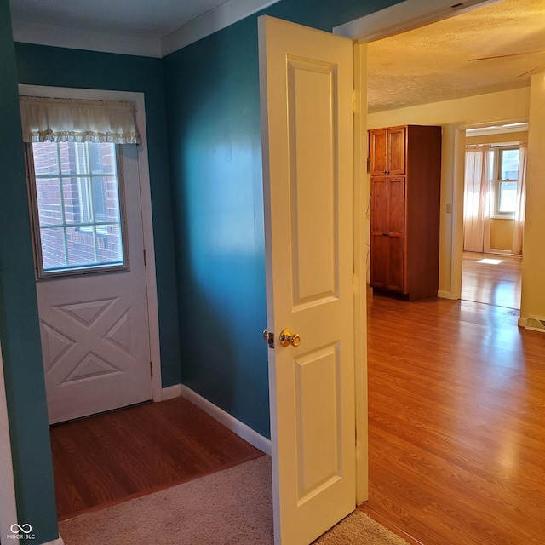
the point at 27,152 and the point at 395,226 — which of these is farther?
the point at 395,226

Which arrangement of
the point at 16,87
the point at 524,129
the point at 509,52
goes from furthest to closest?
1. the point at 524,129
2. the point at 509,52
3. the point at 16,87

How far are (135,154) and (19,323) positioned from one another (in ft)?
6.16

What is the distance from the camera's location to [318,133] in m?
2.15

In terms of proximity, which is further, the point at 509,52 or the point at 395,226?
the point at 395,226

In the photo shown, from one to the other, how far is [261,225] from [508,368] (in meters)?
2.65

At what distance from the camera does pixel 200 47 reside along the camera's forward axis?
3.33m

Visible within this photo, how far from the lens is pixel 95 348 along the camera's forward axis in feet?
12.5

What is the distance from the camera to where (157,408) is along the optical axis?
3.93 m

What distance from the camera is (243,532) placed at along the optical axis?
2428 mm

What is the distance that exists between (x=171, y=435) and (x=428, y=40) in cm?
310

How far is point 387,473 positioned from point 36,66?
3.10 metres

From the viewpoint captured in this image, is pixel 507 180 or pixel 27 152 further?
pixel 507 180

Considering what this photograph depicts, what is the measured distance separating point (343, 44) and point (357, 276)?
965 millimetres

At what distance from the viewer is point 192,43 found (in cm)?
339

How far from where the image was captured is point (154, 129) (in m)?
3.81

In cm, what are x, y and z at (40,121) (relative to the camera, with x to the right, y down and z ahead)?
(-140, -91, 334)

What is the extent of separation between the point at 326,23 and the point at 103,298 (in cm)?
233

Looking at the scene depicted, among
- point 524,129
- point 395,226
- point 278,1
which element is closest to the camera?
point 278,1

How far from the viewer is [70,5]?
2.95 m

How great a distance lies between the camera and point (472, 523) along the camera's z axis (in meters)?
2.47

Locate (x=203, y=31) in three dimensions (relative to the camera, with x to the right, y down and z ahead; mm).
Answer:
(-402, -1415, 3252)

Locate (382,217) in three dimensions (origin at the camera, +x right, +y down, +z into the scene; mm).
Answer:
(1407, -701, 7082)
